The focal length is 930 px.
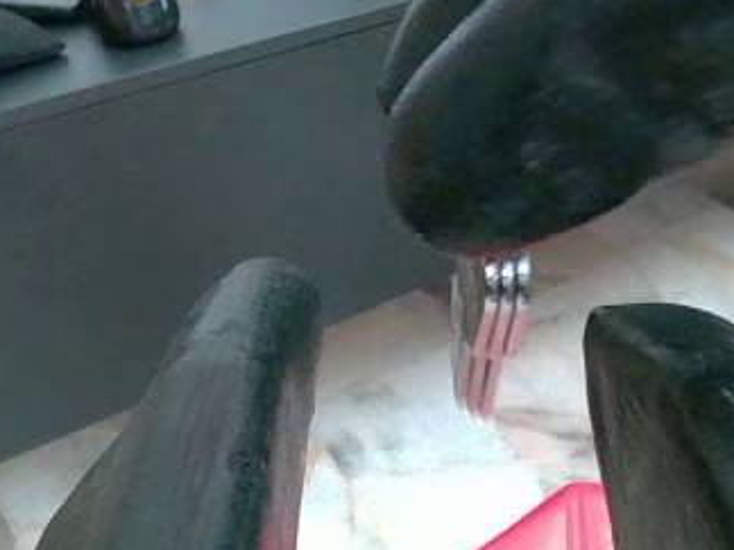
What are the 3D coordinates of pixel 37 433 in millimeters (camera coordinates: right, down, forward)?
(-307, 147, 858)

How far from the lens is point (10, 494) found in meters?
1.105

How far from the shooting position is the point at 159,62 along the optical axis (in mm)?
749

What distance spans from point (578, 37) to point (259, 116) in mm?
757

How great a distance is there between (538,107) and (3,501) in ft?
3.782

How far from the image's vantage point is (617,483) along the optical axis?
91mm

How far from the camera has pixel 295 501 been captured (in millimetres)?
86

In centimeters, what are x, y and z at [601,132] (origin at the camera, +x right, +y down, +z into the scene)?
(2.0, -1.2, 7.6)

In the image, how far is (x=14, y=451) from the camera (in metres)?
0.856

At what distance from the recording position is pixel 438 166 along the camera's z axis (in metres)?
0.080

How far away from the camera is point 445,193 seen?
0.077m

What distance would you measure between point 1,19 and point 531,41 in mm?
787

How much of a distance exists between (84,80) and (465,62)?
0.702 meters

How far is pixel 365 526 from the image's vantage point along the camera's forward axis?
40.89 inches

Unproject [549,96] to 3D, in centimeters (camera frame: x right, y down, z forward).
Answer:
(1.5, -1.5, 7.6)

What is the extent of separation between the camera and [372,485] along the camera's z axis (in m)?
1.084
